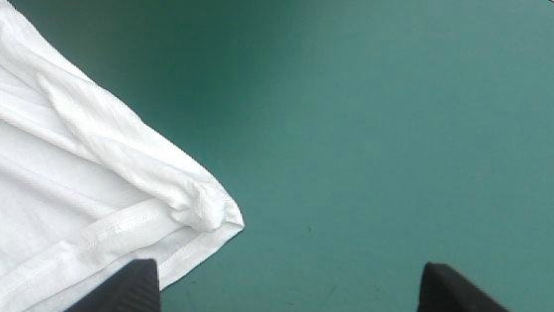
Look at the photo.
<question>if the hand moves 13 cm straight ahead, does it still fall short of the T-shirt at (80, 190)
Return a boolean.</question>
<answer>True</answer>
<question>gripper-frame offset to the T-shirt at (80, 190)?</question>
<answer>Left: 17.3 cm, down: 9.0 cm and forward: 27.3 cm</answer>
